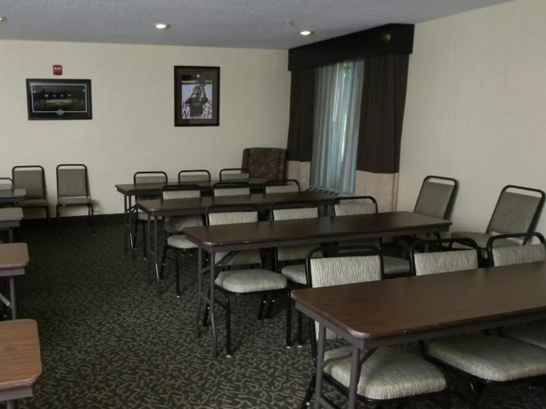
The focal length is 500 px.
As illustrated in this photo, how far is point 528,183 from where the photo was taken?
5215mm

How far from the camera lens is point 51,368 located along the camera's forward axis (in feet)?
9.90

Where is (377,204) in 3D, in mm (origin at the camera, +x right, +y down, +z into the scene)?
(1223, 8, 6586)

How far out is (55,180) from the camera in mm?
6922

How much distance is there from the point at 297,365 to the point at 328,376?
105 centimetres

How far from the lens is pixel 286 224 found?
13.6ft

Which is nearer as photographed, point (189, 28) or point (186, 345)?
point (186, 345)

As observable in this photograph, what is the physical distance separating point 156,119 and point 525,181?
187 inches

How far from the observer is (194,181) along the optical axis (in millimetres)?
7312

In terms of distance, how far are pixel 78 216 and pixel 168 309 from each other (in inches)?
145

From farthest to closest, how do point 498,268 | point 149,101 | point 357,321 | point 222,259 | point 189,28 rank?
point 149,101
point 189,28
point 222,259
point 498,268
point 357,321

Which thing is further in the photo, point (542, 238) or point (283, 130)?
point (283, 130)

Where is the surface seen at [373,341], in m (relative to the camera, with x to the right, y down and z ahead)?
(0.37, 0.53, 2.04)

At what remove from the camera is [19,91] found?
6.50 m

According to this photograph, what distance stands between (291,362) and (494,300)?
4.55ft

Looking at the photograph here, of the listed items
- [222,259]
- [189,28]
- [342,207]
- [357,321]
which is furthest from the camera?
[189,28]

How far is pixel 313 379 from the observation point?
2.56m

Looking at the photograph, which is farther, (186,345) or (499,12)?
(499,12)

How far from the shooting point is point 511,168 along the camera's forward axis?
5.35 m

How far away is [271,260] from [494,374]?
2.13 metres

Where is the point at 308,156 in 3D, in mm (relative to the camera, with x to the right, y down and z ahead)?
(475, -734, 8083)

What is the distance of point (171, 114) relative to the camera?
7.58 metres

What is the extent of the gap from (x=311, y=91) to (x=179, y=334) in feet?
16.9
